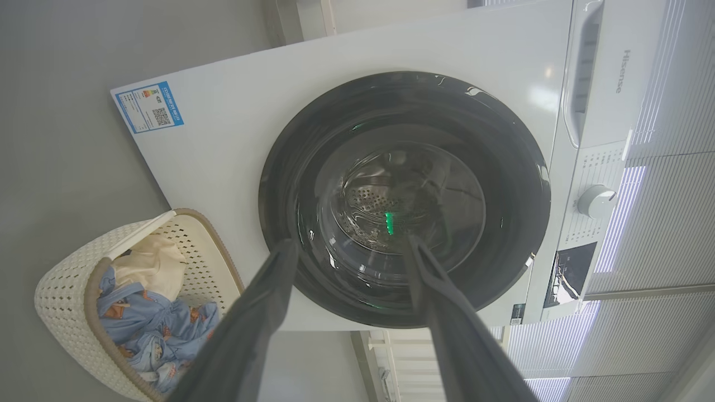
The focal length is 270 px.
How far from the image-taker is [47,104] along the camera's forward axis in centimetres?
35.3

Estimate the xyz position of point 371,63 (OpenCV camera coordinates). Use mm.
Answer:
(21, -172, 358)

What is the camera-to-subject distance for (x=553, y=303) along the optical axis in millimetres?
531

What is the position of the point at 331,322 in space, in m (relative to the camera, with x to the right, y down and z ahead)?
(-0.053, 0.285, 0.626)

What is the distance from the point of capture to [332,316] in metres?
0.616

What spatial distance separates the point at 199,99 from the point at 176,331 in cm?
37.6

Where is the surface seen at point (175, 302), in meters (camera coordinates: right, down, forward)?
(-0.314, 0.188, 0.482)

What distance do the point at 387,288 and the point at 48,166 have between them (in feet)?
1.802

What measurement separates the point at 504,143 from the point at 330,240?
1.103 feet

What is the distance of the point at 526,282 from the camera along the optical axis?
1.672 feet

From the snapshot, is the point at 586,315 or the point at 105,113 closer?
the point at 105,113

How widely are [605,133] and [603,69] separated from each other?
89 millimetres

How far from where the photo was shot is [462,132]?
0.380m

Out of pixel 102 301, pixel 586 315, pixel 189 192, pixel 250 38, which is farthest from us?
pixel 586 315

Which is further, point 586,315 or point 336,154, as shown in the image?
point 586,315

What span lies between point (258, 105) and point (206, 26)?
0.483 metres

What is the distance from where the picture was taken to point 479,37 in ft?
1.083

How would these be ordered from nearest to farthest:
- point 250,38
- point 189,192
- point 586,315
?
point 189,192
point 250,38
point 586,315

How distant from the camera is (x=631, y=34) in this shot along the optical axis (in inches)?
12.31

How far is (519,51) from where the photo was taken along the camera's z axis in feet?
1.089

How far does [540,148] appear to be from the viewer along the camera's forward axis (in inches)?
15.21

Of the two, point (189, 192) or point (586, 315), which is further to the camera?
point (586, 315)

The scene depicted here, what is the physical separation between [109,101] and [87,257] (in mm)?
273
